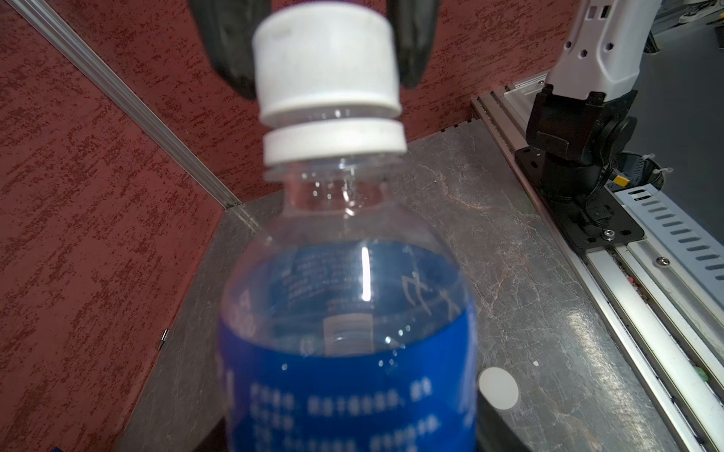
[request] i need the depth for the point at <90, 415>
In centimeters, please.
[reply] 41.8 cm from the camera.
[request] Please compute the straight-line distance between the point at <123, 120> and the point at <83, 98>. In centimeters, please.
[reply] I get 6.8 cm.
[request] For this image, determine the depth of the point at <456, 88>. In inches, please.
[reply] Maybe 23.0 in.
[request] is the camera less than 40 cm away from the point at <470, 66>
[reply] no
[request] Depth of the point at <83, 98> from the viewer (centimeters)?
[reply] The depth is 51.6 cm.
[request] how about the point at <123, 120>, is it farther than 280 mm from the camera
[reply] yes
